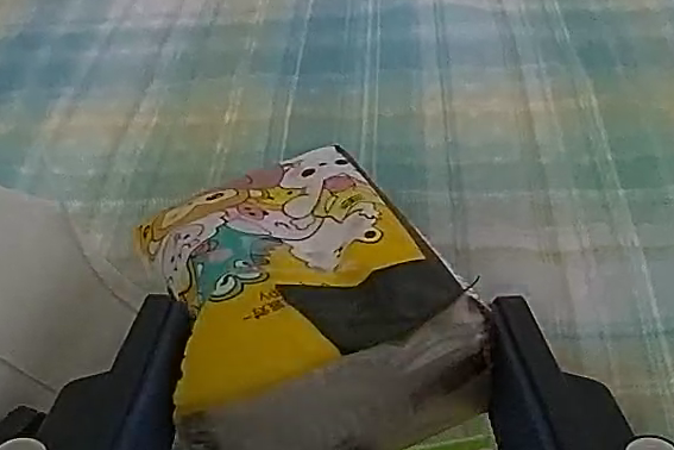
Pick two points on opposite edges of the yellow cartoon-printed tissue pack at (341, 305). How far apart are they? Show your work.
Actual span: about 4.4 cm
Edge pixels: (183, 365), (447, 266)
Span in pixels = sqrt((447 - 183)^2 + (365 - 266)^2) = 282 px
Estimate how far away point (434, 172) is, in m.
0.26
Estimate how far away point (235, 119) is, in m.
0.29
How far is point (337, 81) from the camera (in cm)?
30.9
